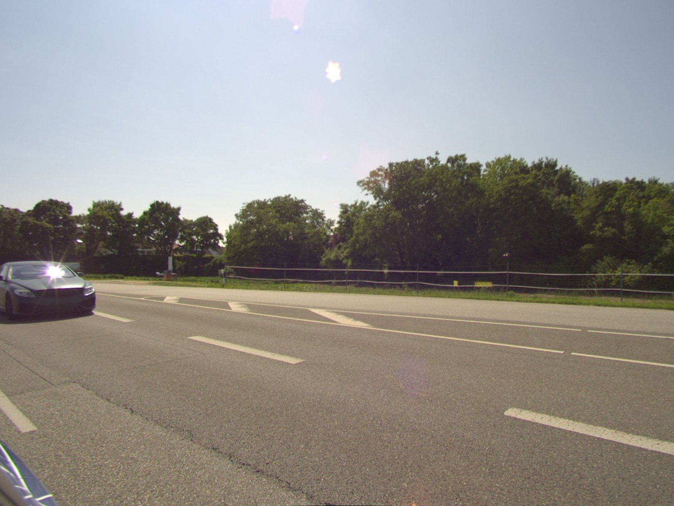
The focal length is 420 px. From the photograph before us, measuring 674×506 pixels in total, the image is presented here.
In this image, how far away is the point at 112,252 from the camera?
3165 inches

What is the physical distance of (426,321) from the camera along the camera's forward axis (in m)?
9.42

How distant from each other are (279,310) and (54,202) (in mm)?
78856

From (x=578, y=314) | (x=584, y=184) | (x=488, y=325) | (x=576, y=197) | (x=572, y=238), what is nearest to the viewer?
(x=488, y=325)

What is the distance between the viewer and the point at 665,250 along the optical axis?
113 ft

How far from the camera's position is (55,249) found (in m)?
68.8

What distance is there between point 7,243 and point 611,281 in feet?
271

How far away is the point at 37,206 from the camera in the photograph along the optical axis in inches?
2808

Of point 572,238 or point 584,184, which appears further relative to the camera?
point 584,184

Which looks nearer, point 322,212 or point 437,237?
point 437,237

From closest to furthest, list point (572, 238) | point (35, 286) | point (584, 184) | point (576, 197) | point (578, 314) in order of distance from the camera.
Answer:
point (578, 314) → point (35, 286) → point (572, 238) → point (576, 197) → point (584, 184)

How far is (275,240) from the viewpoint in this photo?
7038 cm

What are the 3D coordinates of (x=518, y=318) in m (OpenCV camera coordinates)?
(4.16, 1.47, 9.58)

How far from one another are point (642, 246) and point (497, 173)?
2346 centimetres

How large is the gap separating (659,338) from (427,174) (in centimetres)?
4225

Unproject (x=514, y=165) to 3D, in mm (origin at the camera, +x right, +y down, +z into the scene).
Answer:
(24117, -11446, 56428)

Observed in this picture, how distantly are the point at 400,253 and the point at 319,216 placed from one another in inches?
1062

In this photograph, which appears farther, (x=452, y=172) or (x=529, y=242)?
(x=452, y=172)

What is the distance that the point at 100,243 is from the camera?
255 feet

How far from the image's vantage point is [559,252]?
4442cm

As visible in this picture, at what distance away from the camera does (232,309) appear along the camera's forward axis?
1222 cm

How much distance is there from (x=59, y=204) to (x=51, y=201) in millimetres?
1358

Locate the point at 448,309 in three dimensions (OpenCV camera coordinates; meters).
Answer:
(3.22, 1.59, 12.08)
